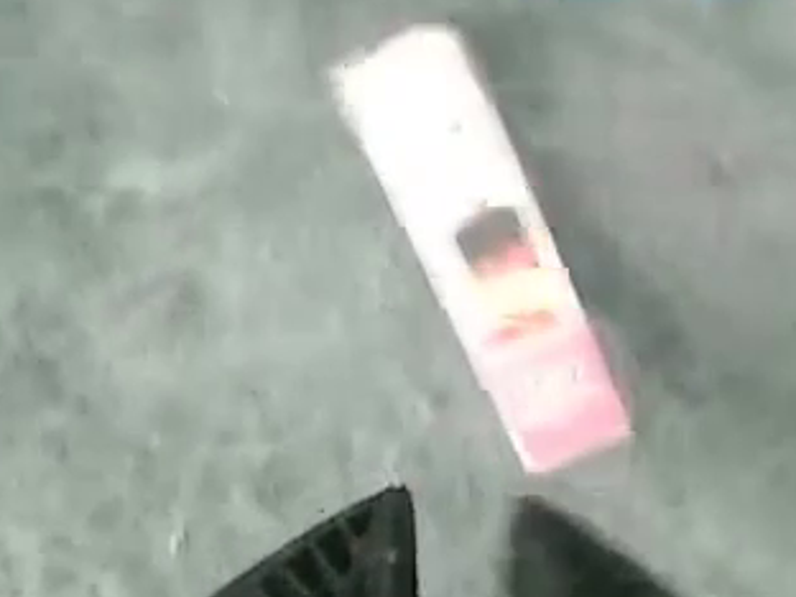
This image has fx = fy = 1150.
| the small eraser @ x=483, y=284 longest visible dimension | 7 cm. |
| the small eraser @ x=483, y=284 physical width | 2 cm. |
